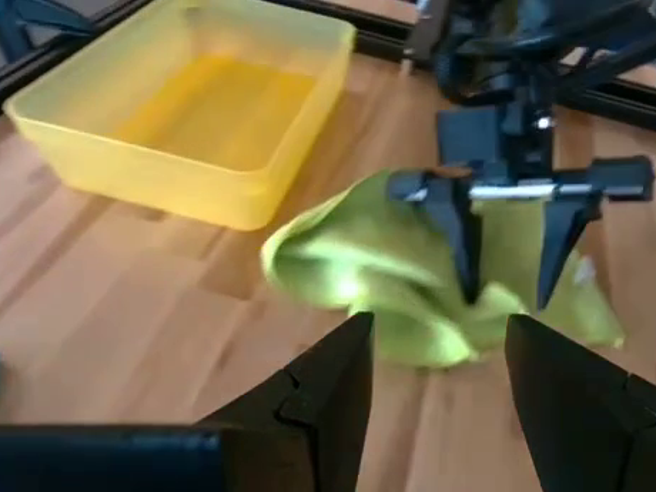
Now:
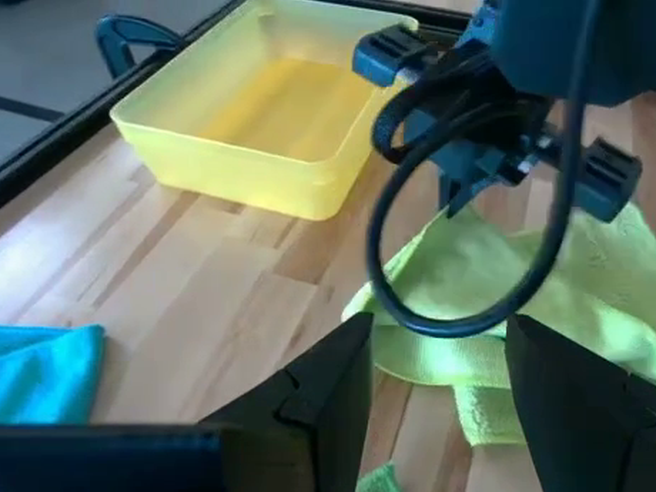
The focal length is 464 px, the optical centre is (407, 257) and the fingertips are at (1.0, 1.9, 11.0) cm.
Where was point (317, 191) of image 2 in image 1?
[247, 201]
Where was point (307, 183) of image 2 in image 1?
[236, 192]
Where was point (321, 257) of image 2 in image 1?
[252, 270]
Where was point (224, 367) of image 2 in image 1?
[143, 391]
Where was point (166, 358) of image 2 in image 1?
[74, 384]
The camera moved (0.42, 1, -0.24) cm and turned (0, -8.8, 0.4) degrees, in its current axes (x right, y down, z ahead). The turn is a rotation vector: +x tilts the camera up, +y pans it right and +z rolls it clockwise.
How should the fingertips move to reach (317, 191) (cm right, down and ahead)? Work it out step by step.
Same point in image 1: (247, 201)
Lens distortion: small
Without the rotation = (247, 201) rotated by (0, 8.8, -0.4) degrees = (323, 204)
Disparity in y = 204 − 191 = 13 px
Pixels from centre = 204 − 257 = -53 px
Depth = (focal length × move down − pixels from centre × move ahead) / disparity = (464 × 1 − (-53) × (-0.24)) / 13 = (464 − 12.72) / 13 = 451.28 / 13 = 34.7 cm
Right of the camera = (x − centre x) × depth / focal length = (317 − 407) × 34.7 / 464 = -6.7 cm
Down from the camera = (y − centre y) × depth / focal length = (191 − 257) × 34.7 / 464 = -4.9 cm
Offset = (right, down, depth) − fingertips = (-6.7, -4.9, 34.7) − (1.0, 1.9, 11.0) = (-7.7, -6.8, 23.7) cm
Would the fingertips close on that exact spot? no
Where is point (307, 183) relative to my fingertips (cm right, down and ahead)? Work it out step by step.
Same point in image 1: (236, 192)
Lens distortion: small
Without the rotation = (236, 192) rotated by (0, 8.8, -0.4) degrees = (313, 196)
Disparity in y = 196 − 183 = 13 px
Pixels from centre = 196 − 257 = -61 px
Depth = (focal length × move down − pixels from centre × move ahead) / disparity = (464 × 1 − (-61) × (-0.24)) / 13 = (464 − 14.64) / 13 = 449.36 / 13 = 34.6 cm
Right of the camera = (x − centre x) × depth / focal length = (307 − 407) × 34.6 / 464 = -7.5 cm
Down from the camera = (y − centre y) × depth / focal length = (183 − 257) × 34.6 / 464 = -5.5 cm
Offset = (right, down, depth) − fingertips = (-7.5, -5.5, 34.6) − (1.0, 1.9, 11.0) = (-8.5, -7.4, 23.6) cm
Would the fingertips close on that exact spot? no
